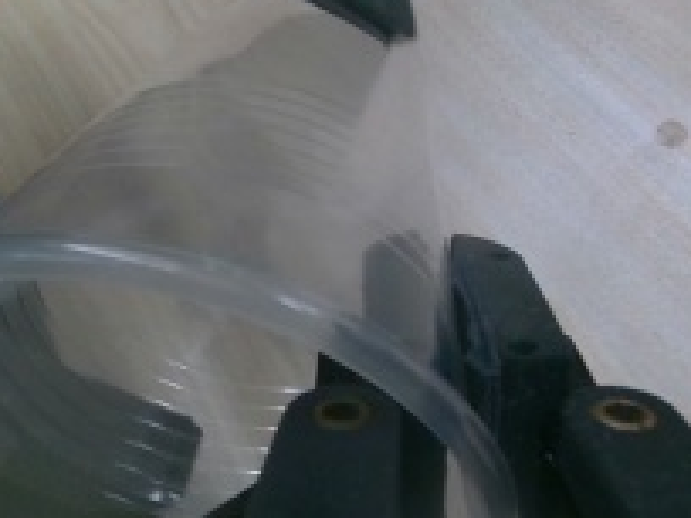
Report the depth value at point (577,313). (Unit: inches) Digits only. 5.9
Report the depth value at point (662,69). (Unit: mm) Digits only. 159
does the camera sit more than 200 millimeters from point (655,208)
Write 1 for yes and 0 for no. 0
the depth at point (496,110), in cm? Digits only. 17.3
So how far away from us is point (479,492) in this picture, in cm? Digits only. 7.9
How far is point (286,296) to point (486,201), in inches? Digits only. 3.9
